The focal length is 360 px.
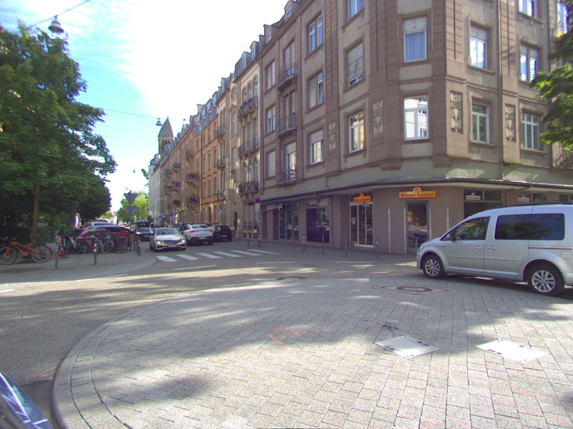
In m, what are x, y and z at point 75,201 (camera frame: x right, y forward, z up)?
(-12.54, 21.50, 0.78)

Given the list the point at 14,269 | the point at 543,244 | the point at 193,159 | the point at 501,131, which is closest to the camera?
the point at 543,244

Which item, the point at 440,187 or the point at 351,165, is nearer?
the point at 440,187

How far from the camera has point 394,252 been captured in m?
16.1

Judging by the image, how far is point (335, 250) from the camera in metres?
17.9

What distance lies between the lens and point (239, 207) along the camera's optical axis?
35728 mm

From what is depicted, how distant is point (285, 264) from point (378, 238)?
607 cm

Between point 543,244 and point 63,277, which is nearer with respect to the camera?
point 543,244

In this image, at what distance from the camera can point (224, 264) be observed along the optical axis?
13188mm

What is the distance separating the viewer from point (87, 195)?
1793 centimetres

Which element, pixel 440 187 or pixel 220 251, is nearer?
pixel 440 187

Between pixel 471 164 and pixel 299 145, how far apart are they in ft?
36.2

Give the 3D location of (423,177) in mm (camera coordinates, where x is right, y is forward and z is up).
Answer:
(6121, 15832, 1623)

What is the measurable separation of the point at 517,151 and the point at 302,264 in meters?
12.8

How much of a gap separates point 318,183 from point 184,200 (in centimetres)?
4304

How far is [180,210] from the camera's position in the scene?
64.6 metres

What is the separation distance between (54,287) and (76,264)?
18.5 ft

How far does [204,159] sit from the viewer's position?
4854 centimetres

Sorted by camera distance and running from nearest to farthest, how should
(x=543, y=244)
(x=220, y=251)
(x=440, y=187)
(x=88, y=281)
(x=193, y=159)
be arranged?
(x=543, y=244) → (x=88, y=281) → (x=440, y=187) → (x=220, y=251) → (x=193, y=159)

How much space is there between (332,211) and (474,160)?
25.0 feet

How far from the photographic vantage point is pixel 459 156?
15.6 metres

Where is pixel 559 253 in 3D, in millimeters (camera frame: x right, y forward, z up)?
(5152, 6632, -719)

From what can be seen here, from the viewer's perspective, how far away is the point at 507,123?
17.5 m
